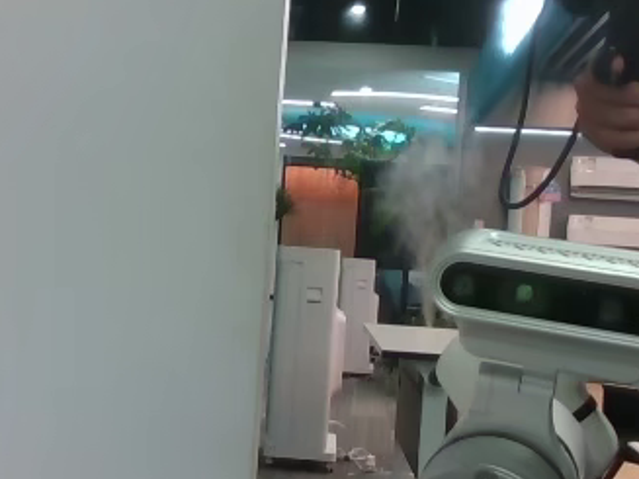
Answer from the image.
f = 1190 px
How far from the camera would you say the surface at x=245, y=145 is, in metres? Digits only.
0.775
How do the surface at x=206, y=286 and the surface at x=438, y=145 compare, which is closer to the camera?
surface at x=206, y=286
Identify whichever of the surface at x=376, y=20 and the surface at x=178, y=442 lies farther from the camera.
surface at x=376, y=20
From this vantage point, how far off is the surface at x=176, y=440, in metres? Digits only.
0.782
Give the depth of the surface at x=184, y=28 relative to the camera. I need it in metres. Digits only.
0.777
Using depth, how far is the surface at x=438, y=145 from the surface at x=176, y=440, in metres? Digits only.
6.205
Taking depth into account, what's the distance between the surface at x=245, y=145 and the surface at x=376, y=20, in metres? Digits only.
6.221
